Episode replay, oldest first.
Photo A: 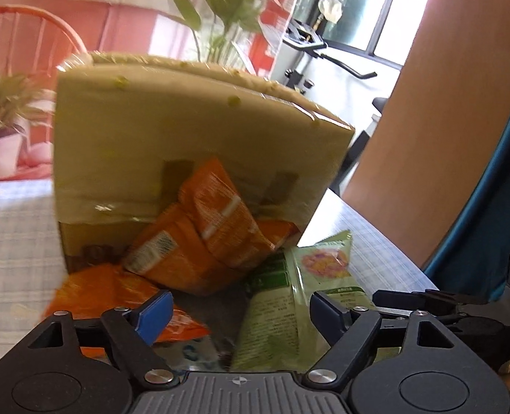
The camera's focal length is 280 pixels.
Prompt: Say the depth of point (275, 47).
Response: 693 mm.

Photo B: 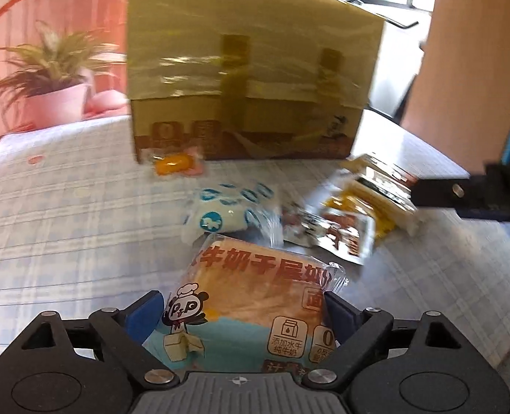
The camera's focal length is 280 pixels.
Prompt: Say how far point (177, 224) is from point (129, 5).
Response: 221 mm.

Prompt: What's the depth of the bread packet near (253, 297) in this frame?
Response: 108 mm.

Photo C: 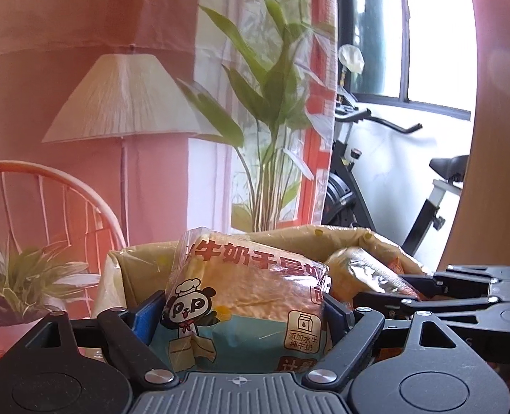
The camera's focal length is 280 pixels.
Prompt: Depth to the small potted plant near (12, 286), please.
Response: 272 mm.

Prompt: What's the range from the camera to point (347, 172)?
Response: 1249 mm.

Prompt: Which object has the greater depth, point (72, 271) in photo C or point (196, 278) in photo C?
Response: Point (72, 271) in photo C.

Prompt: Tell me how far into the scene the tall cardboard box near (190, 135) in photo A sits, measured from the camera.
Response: 212 mm.

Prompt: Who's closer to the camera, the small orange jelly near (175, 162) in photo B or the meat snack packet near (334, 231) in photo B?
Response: The meat snack packet.

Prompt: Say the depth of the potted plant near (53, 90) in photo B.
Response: 416 mm.

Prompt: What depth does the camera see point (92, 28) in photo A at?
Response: 359 mm.

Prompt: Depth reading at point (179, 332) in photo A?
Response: 171 mm.

